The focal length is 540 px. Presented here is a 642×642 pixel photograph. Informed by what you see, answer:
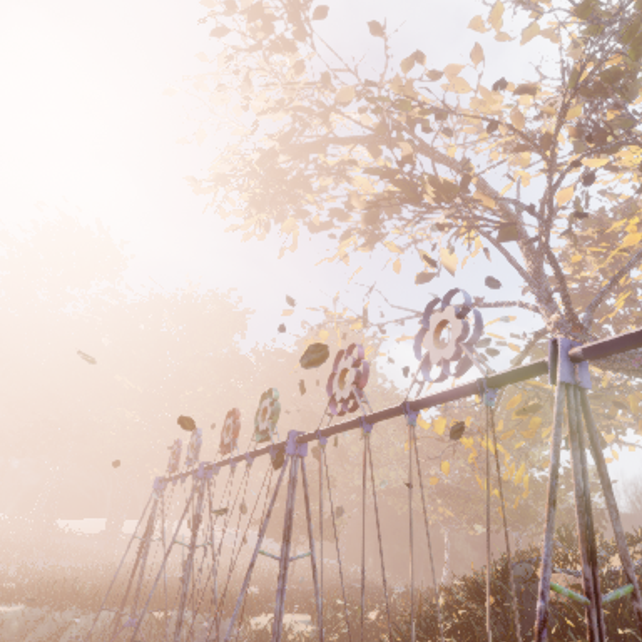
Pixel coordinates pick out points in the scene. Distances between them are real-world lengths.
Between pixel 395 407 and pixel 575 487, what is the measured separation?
2950 millimetres

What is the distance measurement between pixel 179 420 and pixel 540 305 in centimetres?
1580

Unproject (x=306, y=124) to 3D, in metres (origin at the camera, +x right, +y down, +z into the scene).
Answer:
(-0.50, -8.18, 22.16)

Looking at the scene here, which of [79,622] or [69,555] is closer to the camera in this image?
[79,622]

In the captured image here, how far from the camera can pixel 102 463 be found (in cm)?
6688

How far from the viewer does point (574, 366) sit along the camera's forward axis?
15.1ft

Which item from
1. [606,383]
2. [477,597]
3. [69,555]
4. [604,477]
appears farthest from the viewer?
[69,555]

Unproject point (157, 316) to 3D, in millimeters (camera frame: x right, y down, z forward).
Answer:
(-22159, -668, 75836)

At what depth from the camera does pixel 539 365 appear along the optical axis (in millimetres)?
4940

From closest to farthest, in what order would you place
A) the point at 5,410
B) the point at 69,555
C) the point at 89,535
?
1. the point at 69,555
2. the point at 5,410
3. the point at 89,535

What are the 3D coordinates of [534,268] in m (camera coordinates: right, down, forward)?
(8.76, -2.16, 21.19)

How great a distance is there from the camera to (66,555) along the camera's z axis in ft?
183

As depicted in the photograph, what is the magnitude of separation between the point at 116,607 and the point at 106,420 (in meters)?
55.1

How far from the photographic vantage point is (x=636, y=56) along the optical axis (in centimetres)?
1302

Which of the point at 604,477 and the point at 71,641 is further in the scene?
the point at 71,641

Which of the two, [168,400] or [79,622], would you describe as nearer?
[79,622]

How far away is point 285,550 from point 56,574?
41.0 metres

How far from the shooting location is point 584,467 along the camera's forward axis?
4346 mm

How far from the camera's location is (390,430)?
6368cm

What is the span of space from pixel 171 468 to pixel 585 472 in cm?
1634

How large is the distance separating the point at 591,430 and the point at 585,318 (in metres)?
15.4

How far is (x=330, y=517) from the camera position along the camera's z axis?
41.6 meters

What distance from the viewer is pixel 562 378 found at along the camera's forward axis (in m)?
4.52
